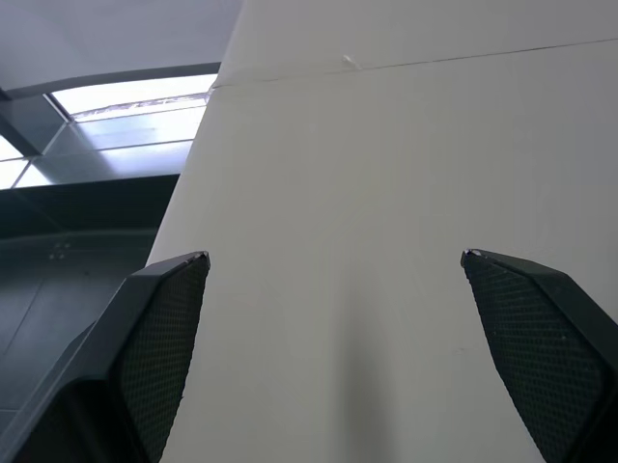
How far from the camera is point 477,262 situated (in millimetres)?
94

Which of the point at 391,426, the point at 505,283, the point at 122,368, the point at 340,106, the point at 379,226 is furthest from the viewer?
the point at 340,106

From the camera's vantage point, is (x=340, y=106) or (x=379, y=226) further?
(x=340, y=106)

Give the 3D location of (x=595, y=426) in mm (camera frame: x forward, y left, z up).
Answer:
(58, -45, -31)

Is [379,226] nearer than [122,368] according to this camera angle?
No

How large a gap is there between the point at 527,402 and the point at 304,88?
0.29 m

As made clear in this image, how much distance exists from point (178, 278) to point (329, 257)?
13.9 centimetres

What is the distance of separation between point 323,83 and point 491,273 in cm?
26.5

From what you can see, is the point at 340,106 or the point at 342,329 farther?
the point at 340,106

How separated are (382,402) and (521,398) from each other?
96mm

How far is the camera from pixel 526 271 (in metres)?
0.07

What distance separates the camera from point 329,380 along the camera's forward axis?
174 mm

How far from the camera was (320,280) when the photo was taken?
20.5cm

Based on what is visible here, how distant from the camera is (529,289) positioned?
7.2cm

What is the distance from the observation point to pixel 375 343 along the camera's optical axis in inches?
7.07

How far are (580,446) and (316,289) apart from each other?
14.7cm

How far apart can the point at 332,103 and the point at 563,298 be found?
258 millimetres

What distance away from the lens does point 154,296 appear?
68 mm

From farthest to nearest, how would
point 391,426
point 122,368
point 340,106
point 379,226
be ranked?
point 340,106 → point 379,226 → point 391,426 → point 122,368

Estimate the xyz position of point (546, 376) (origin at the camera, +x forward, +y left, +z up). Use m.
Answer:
(0.068, -0.044, -0.027)

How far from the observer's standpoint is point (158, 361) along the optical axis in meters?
0.07

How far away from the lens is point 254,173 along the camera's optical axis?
0.27 meters

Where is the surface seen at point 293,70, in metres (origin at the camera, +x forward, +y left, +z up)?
(0.336, 0.012, 0.144)
